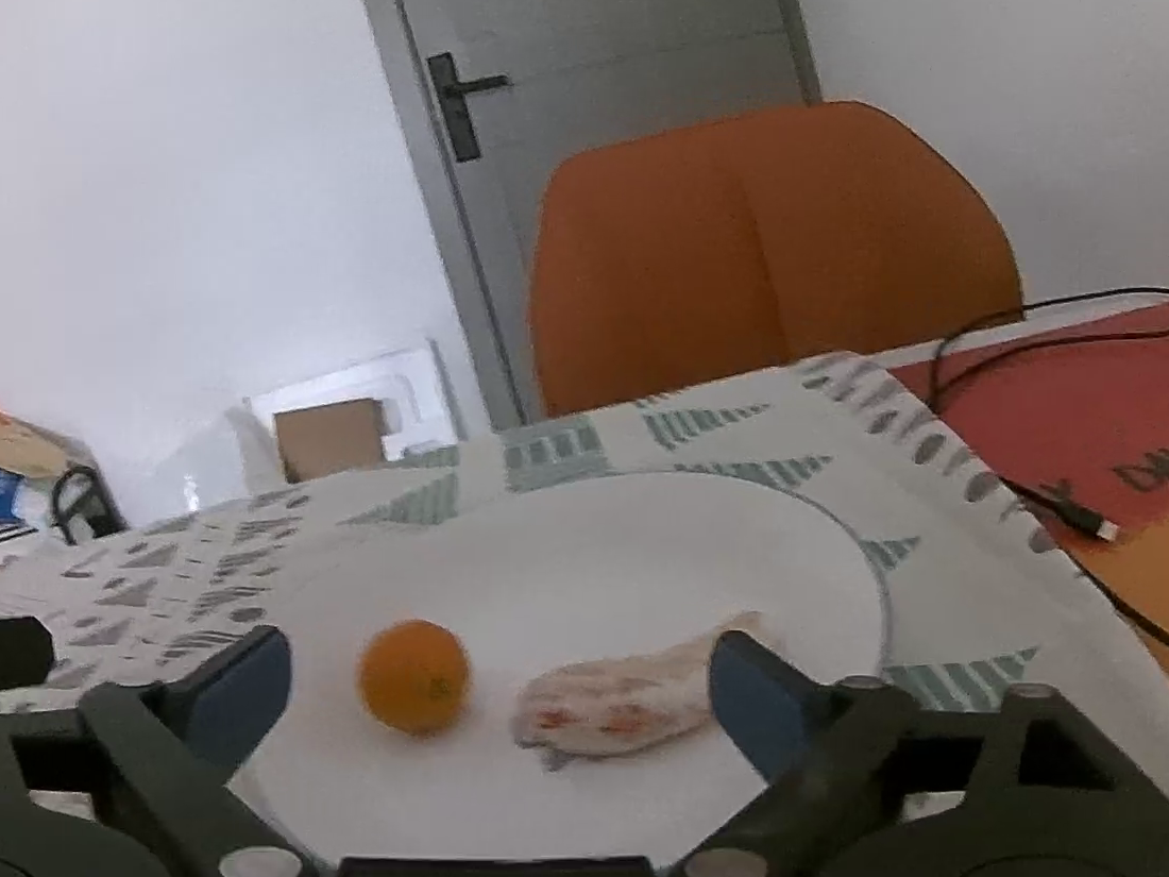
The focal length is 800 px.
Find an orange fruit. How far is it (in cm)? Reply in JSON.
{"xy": [410, 665], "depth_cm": 25.4}
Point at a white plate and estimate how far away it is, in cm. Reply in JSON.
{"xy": [617, 565], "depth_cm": 30.7}
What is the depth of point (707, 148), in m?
0.731
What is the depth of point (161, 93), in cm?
152.0
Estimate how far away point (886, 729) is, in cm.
7.7
